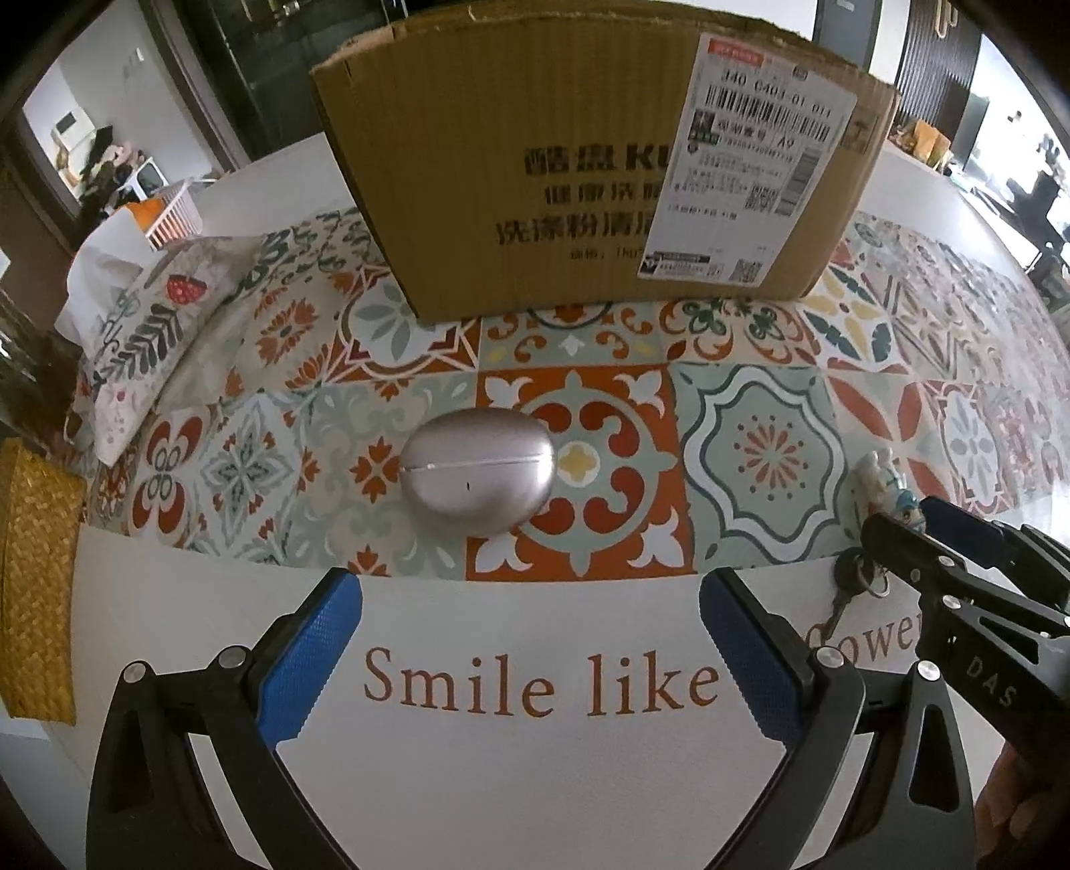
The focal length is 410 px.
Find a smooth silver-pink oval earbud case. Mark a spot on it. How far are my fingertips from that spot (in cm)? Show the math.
Where the fingertips would meet: pixel (529, 562), depth ≈ 13.1 cm
Smooth silver-pink oval earbud case: pixel (479, 471), depth ≈ 15.3 cm
Ahead = object depth - fingertip depth = 15.3 - 13.1 = 2.2 cm
Right of the fingertips ≈ -1.9 cm
Down from the fingertips ≈ -2.9 cm
Distance = sqrt(ahead^2 + right^2 + down^2) = sqrt(2.2^2 + (-1.9)^2 + (-2.9)^2) = 4.1 cm
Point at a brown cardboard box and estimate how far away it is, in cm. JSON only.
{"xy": [589, 180], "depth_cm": 13.5}
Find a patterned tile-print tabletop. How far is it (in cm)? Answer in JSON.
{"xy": [756, 441], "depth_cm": 17.3}
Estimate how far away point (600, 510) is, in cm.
17.0
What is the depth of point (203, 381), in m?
0.23
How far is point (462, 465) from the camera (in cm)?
15.4
